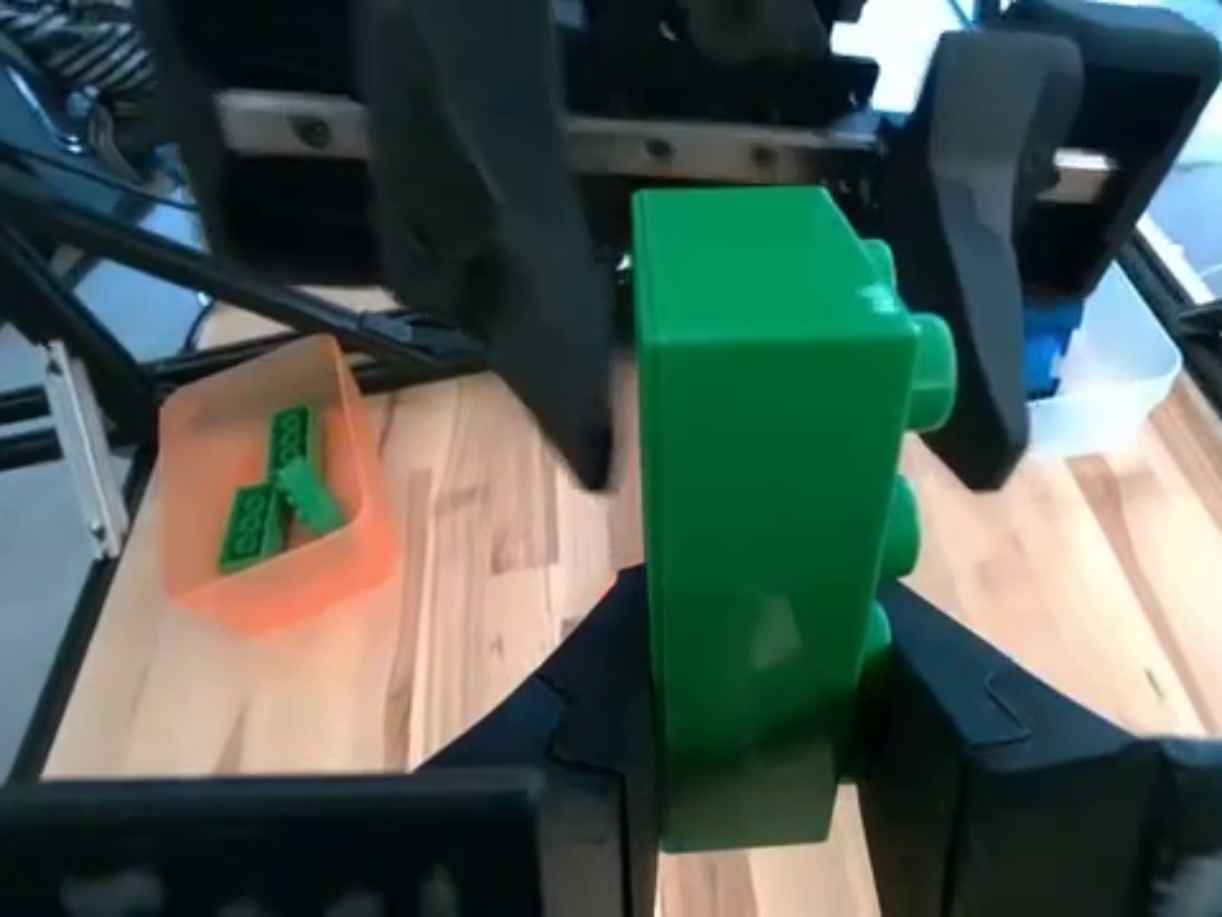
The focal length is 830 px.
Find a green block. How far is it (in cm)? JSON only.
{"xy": [765, 459], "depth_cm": 6.5}
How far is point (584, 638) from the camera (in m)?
0.083
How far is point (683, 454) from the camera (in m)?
0.064
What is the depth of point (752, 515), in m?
0.068
